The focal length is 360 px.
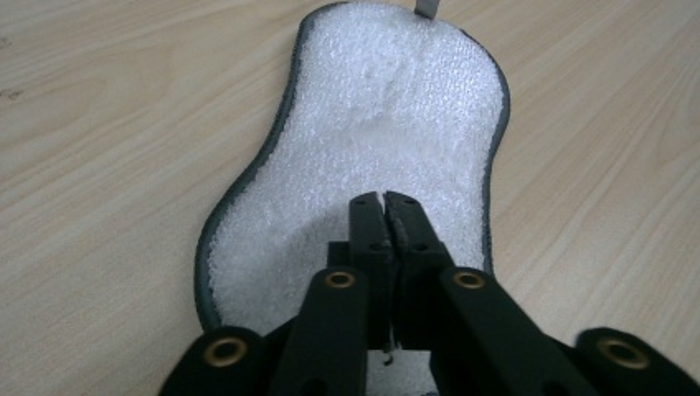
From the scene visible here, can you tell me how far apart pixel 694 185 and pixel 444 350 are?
0.185 meters

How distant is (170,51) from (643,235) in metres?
0.222

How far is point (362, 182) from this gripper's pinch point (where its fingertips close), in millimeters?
19

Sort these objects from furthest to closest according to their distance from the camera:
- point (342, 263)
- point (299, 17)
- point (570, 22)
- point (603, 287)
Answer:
point (570, 22) > point (299, 17) > point (603, 287) > point (342, 263)

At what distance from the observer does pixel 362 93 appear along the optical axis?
5.96 inches

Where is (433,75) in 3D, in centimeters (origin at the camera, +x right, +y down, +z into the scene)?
(3.7, -5.4, 15.7)

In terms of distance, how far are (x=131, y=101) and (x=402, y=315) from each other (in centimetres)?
13.5

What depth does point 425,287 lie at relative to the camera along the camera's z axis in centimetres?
7.7

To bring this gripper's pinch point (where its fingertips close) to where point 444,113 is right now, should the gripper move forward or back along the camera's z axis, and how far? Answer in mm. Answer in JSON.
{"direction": "forward", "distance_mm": 39}

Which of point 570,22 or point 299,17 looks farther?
point 570,22

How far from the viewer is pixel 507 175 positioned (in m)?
0.158

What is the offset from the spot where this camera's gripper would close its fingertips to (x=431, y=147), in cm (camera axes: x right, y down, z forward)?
(2.4, -2.8, 3.3)

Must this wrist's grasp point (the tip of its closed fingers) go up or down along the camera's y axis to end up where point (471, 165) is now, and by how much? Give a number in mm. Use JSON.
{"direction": "up", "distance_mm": 21}

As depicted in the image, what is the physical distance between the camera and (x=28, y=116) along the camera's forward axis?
13.4 centimetres

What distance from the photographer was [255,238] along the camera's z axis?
0.379 feet

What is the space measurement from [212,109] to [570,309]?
6.41 inches

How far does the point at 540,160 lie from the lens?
0.537 ft

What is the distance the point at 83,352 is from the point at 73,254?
3.2 centimetres

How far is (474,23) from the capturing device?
0.195 meters

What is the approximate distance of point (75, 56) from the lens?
0.147 meters

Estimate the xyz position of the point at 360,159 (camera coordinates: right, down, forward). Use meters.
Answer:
(0.004, -0.015, 0.138)

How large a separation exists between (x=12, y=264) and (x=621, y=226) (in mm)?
231

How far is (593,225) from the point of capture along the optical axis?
154 mm

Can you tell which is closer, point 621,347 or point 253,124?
point 621,347

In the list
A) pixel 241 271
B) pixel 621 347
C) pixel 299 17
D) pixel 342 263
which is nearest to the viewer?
pixel 621 347

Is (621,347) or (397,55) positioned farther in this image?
(397,55)

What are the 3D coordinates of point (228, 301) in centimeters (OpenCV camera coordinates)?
(-3.6, 3.1, 10.7)
